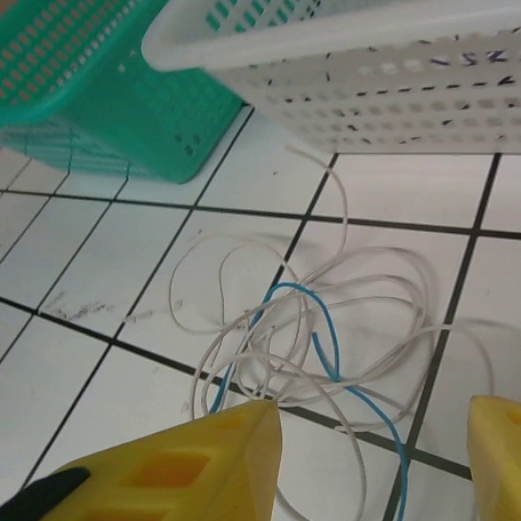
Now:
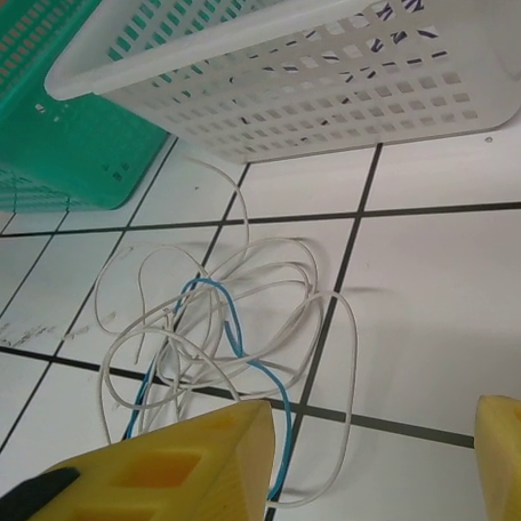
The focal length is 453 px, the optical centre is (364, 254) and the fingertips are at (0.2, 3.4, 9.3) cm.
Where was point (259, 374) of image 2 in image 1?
[356, 401]
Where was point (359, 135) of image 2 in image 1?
[482, 141]
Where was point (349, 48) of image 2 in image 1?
out of view
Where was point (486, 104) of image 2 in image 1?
out of view
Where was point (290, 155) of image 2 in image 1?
[388, 152]
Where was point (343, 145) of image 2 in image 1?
[455, 149]
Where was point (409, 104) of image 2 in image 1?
out of view
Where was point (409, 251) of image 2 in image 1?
out of view
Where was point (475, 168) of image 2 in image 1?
out of view
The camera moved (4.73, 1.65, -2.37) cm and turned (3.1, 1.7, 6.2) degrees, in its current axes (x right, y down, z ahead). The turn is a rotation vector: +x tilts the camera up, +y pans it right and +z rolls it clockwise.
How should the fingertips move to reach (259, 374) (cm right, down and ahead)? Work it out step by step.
Same point in image 1: (356, 401)
Lens distortion: small
With the camera's turn undone = (356, 401) rotated by (-3.1, -1.7, -6.2) degrees = (360, 429)
Parallax in x = 360 − 259 = 101 px
Pixels from centre = 360 − 364 = -4 px
Depth = (focal length × move right − pixels from centre × move ahead) ÷ parallax = (453 × 4.73 − (-4) × (-2.37)) ÷ 101 = (2142.69 − 9.48) ÷ 101 = 2133.21 ÷ 101 = 21.1 cm
Right of the camera = (x − centre x) × depth ÷ focal length = (259 − 364) × 21.1 ÷ 453 = -4.9 cm
Down from the camera = (y − centre y) × depth ÷ focal length = (374 − 254) × 21.1 ÷ 453 = 5.6 cm
Offset = (right, down, depth) − fingertips = (-4.9, 5.6, 21.1) − (0.2, 3.4, 9.3) = (-5.1, 2.2, 11.8) cm
Between the fingers? no
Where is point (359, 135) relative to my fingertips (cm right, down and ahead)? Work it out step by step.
Same point in image 1: (482, 141)
Lens distortion: small
With the camera's turn undone = (482, 141) rotated by (-3.1, -1.7, -6.2) degrees = (455, 156)
Parallax in x = 455 − 359 = 96 px
Pixels from centre = 455 − 364 = 91 px
Depth = (focal length × move right − pixels from centre × move ahead) ÷ parallax = (453 × 4.73 − 91 × (-2.37)) ÷ 96 = (2142.69 − (-215.67)) ÷ 96 = 2358.36 ÷ 96 = 24.6 cm
Right of the camera = (x − centre x) × depth ÷ focal length = (359 − 364) × 24.6 ÷ 453 = -0.3 cm
Down from the camera = (y − centre y) × depth ÷ focal length = (135 − 254) × 24.6 ÷ 453 = -6.5 cm
Offset = (right, down, depth) − fingertips = (-0.3, -6.5, 24.6) − (0.2, 3.4, 9.3) = (-0.5, -9.9, 15.3) cm
Between the fingers? no
